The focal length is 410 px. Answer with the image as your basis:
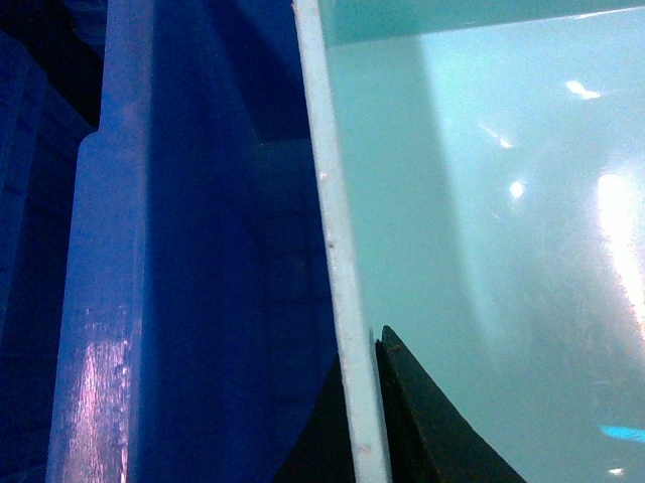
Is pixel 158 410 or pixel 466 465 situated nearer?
pixel 466 465

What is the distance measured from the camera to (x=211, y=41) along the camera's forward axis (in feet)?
0.63

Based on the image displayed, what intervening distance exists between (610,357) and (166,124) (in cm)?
17.8

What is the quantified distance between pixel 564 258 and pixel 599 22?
10.4cm

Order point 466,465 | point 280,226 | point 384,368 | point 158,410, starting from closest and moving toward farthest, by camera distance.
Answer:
point 466,465 → point 384,368 → point 158,410 → point 280,226

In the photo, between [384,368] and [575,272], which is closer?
[384,368]

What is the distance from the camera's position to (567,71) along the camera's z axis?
0.17 m

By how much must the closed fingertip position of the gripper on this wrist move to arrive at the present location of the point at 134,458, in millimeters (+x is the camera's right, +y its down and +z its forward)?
(-59, 29, 2)

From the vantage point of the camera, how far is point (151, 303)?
0.382ft

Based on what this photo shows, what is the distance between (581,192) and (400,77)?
0.09m

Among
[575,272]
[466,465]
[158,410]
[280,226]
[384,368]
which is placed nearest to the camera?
[466,465]

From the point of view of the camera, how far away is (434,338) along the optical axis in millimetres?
149

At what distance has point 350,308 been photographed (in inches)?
2.97

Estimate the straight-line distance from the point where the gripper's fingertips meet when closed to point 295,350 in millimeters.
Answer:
172

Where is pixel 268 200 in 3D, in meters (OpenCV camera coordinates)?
(-0.048, -0.038, 0.298)

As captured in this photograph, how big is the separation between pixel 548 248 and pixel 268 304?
17.2 cm

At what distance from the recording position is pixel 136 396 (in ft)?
0.35

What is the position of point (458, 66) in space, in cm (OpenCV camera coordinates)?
(5.1, -7.7, 16.9)

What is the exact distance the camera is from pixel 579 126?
0.17m

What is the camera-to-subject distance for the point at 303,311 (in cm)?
27.3

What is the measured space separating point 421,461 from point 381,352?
2.5 cm

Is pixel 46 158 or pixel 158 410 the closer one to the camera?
pixel 158 410

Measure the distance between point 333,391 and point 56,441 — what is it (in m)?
0.08

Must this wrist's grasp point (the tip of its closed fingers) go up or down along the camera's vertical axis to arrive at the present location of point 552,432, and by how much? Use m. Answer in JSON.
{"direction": "down", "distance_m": 0.041}

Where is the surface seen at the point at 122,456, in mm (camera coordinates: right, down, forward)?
(-53, 51, 101)

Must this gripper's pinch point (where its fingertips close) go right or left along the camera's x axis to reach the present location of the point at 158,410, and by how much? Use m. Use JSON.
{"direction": "left", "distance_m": 0.057}

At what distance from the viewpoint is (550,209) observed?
16.1cm
